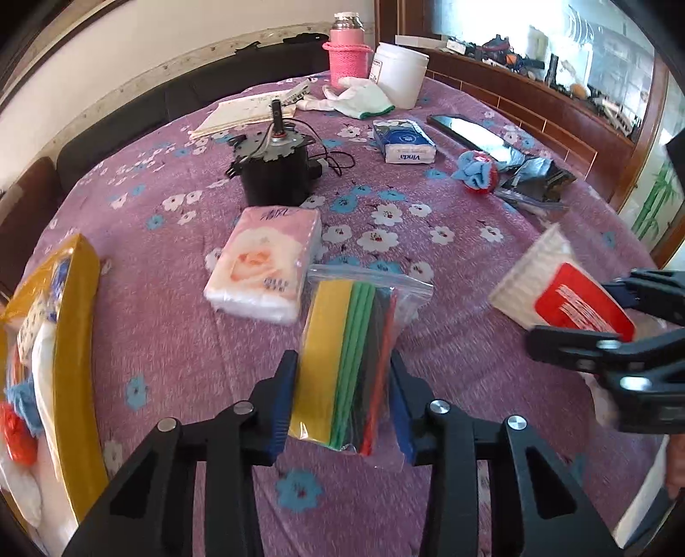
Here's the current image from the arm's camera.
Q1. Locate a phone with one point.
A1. (471, 133)

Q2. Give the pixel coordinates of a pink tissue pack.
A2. (268, 261)

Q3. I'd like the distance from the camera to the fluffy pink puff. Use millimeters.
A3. Not in the image

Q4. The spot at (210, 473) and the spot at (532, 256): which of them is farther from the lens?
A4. spot at (532, 256)

